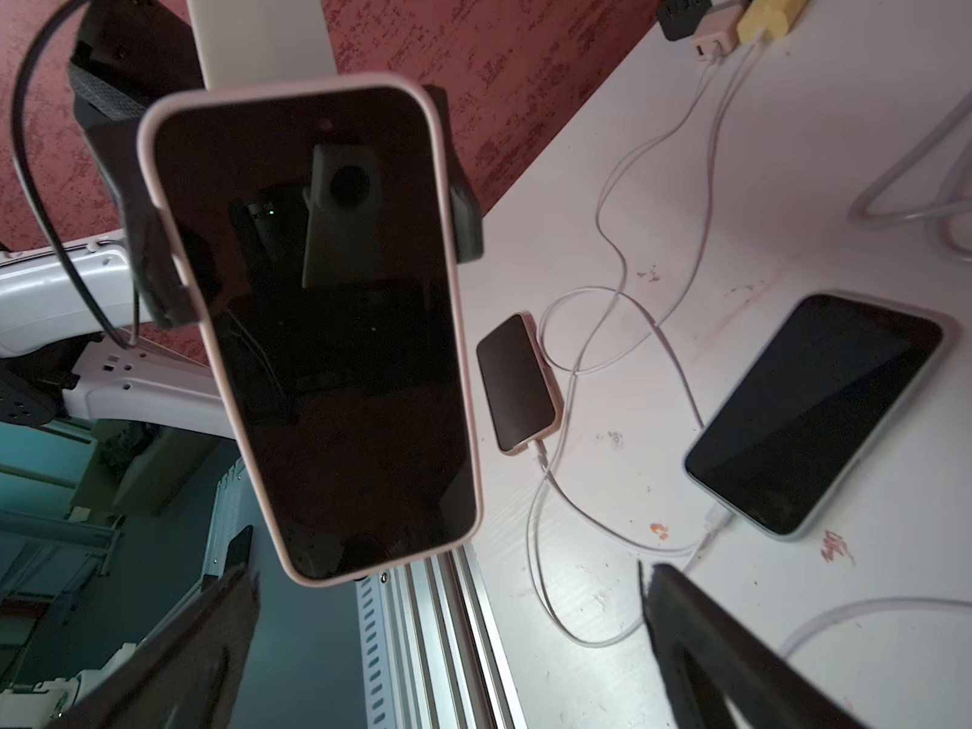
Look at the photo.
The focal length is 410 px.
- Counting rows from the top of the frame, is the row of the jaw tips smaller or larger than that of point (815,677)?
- smaller
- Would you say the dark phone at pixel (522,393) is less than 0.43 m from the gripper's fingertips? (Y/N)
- Y
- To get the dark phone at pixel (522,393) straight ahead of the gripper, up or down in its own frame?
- down
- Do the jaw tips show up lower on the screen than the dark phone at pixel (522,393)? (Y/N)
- Y
